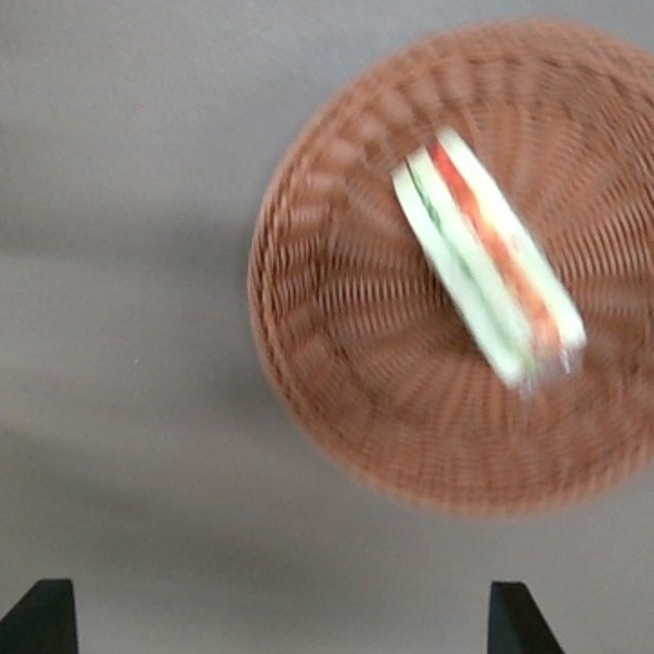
(1) Up or down, and how much, to bring the fingers in line with the sandwich in the wrist camera picture? Roughly is fine. Use a full sentence.
Solution: The vertical component of the sandwich's offset from the gripper axis, in the wrist image, is 0.07 meters up.
(2) The basket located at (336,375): left or right of the hand? Use a full sentence.
Solution: To grasp the basket, the jaws have to slide right.
(3) For the sandwich, what's the left/right correction for the gripper? Roughly is fine. Use a full sentence.
Solution: The left/right gap between the gripper fingers and the sandwich measures 0.09 meters to the right.
(4) i need the depth for the sandwich
Roughly is fine. Use a full sentence.
Solution: The sandwich lies at roughly 0.37 meters from the camera.
(5) Ignoring left-right and up-down, how far ahead of the fingers along the gripper's axis is the basket? Roughly is fine. Use a full sentence.
Solution: The approach-axis offset between the TCP and the basket is 0.31 meters.
